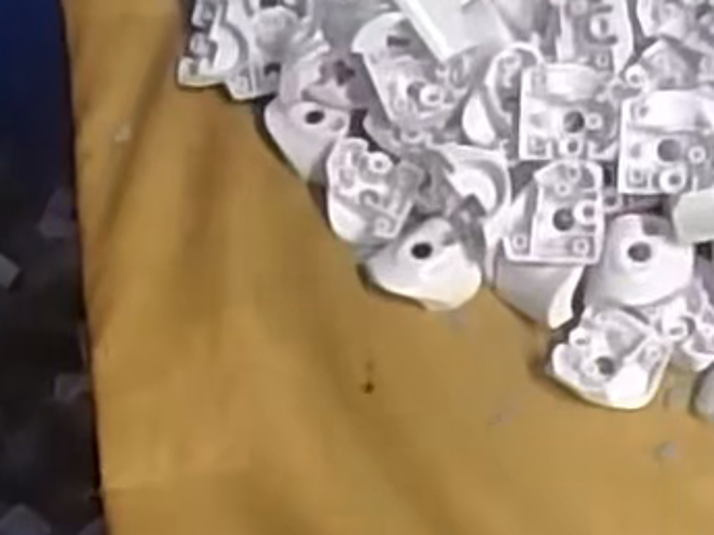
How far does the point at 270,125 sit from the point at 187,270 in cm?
6.1

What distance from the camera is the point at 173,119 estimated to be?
1.617 ft

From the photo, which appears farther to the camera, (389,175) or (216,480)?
(389,175)

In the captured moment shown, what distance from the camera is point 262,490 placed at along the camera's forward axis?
411 mm

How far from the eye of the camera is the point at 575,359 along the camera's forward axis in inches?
16.16

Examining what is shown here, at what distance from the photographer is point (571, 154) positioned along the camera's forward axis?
0.412 meters

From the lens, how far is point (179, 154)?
487mm

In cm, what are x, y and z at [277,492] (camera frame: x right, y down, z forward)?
(-2.5, 7.0, 41.0)

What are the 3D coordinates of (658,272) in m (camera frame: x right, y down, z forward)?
(0.095, 0.002, 0.410)

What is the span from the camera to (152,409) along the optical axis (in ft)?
1.434

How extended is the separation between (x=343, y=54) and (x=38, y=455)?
429mm

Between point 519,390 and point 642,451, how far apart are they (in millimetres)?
43

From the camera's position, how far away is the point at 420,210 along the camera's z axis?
450 millimetres

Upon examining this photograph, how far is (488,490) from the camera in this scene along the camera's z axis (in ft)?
1.329

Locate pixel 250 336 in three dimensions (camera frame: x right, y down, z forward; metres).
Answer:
(-0.035, 0.023, 0.438)

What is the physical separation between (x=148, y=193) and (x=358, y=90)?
3.32 inches

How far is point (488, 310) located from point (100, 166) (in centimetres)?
15.3

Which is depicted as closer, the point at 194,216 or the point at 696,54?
the point at 696,54

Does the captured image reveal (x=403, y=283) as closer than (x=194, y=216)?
Yes

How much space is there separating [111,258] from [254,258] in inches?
1.99

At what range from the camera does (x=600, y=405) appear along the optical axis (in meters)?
0.415
